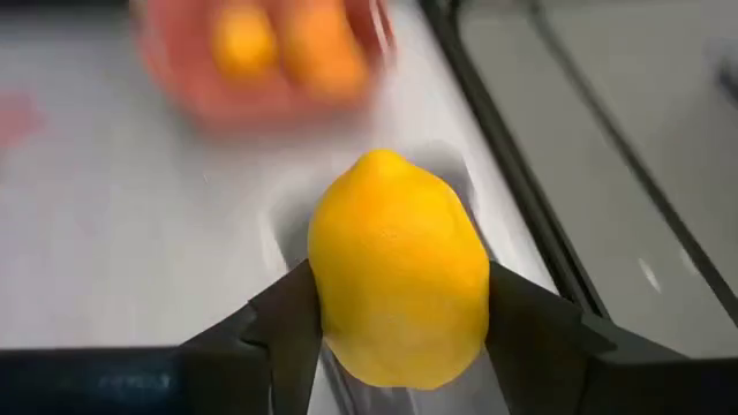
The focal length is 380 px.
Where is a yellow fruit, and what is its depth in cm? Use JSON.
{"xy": [398, 255], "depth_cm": 8.8}
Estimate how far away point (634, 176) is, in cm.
138.4
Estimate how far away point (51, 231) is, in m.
0.30
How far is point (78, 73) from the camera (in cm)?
37.2
